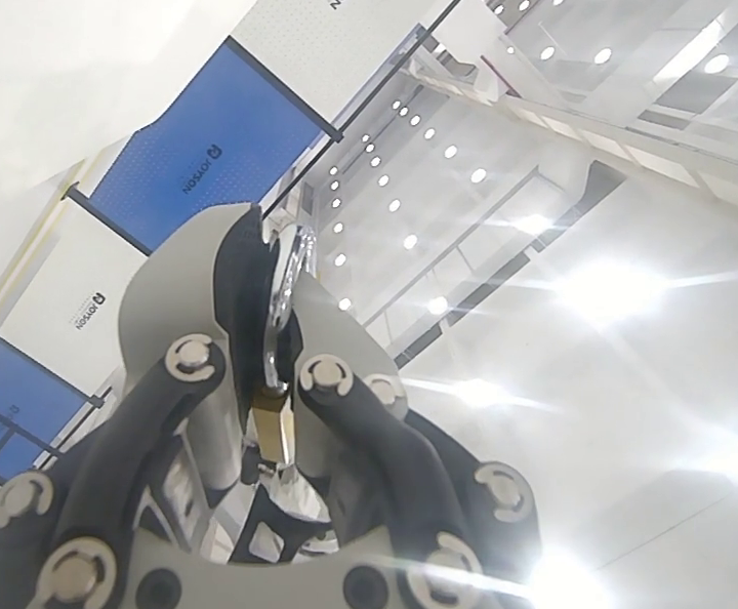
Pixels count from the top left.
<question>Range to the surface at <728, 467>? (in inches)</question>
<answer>182.2</answer>
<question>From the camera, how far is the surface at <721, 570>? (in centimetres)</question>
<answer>488.5</answer>
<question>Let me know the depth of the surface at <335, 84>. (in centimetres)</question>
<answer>288.8</answer>
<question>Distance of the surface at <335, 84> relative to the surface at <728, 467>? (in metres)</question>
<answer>4.527</answer>
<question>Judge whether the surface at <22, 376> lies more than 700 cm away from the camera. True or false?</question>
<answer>False.</answer>
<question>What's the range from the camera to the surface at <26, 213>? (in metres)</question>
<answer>2.758</answer>
